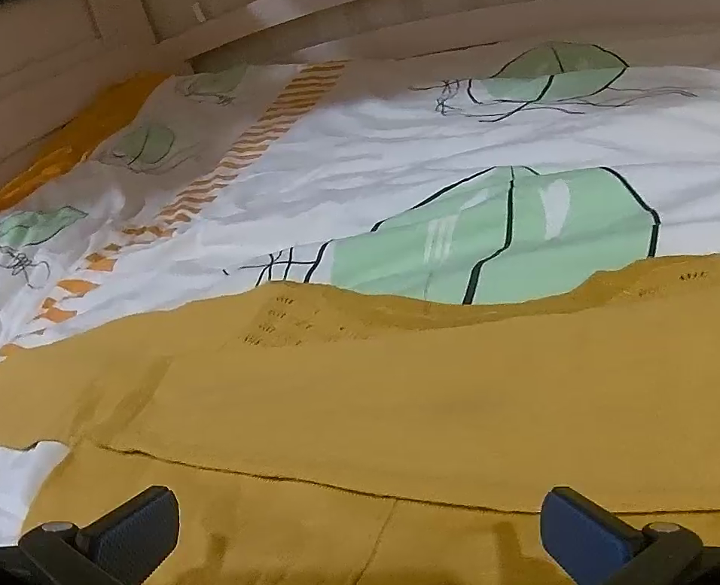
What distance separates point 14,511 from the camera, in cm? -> I'd estimate 25.1 cm.
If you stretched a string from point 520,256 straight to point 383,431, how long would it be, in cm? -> ~14.2 cm
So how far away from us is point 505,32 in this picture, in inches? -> 35.0 in, roughly.
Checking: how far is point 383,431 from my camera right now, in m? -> Roughly 0.221 m from the viewpoint.
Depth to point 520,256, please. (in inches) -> 12.1 in.
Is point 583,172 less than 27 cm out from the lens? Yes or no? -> no
